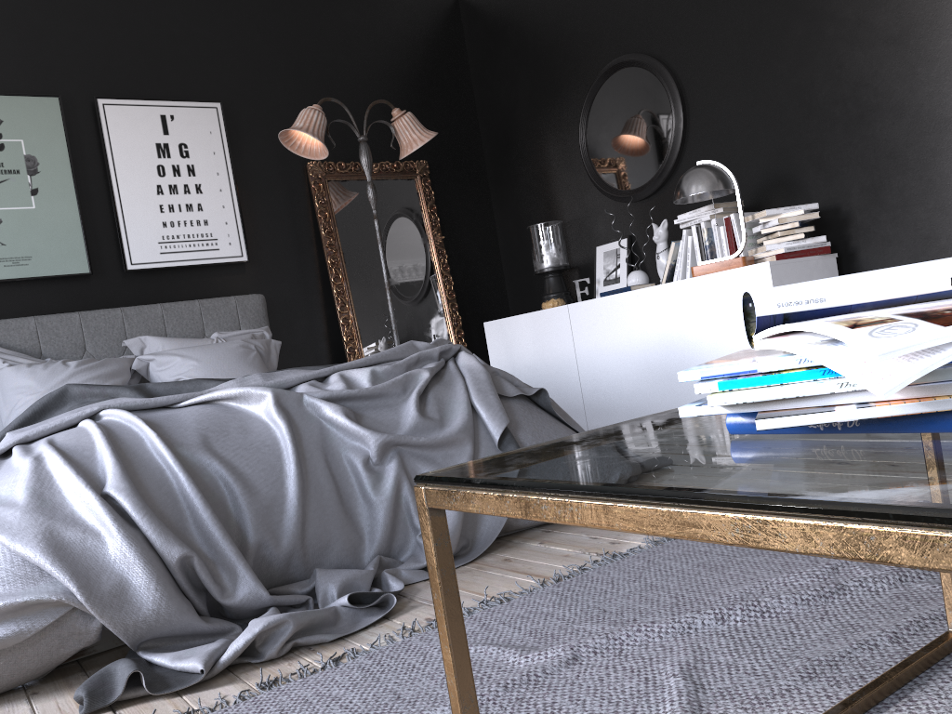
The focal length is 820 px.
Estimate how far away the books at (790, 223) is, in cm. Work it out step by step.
Edges: (752, 230), (819, 215)
True span ≈ 35.8 cm
Apparent span = √((819 - 752)² + (230 - 215)²) = 69 px
Distance from the camera = focal length · true span / apparent span = 820 · 35.8 / 69 = 425.4 cm
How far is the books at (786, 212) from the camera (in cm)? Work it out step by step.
Edges: (744, 219), (818, 206)
True span ≈ 39.2 cm
Apparent span = √((818 - 744)² + (219 - 206)²) = 75 px
Distance from the camera = focal length · true span / apparent span = 820 · 39.2 / 75 = 428.6 cm
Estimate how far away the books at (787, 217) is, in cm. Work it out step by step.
Edges: (756, 224), (817, 213)
True span ≈ 32.5 cm
Apparent span = √((817 - 756)² + (224 - 213)²) = 62 px
Distance from the camera = focal length · true span / apparent span = 820 · 32.5 / 62 = 429.8 cm
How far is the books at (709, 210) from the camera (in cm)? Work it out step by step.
Edges: (676, 218), (740, 204)
True span ≈ 36.6 cm
Apparent span = √((740 - 676)² + (218 - 204)²) = 66 px
Distance from the camera = focal length · true span / apparent span = 820 · 36.6 / 66 = 454.7 cm
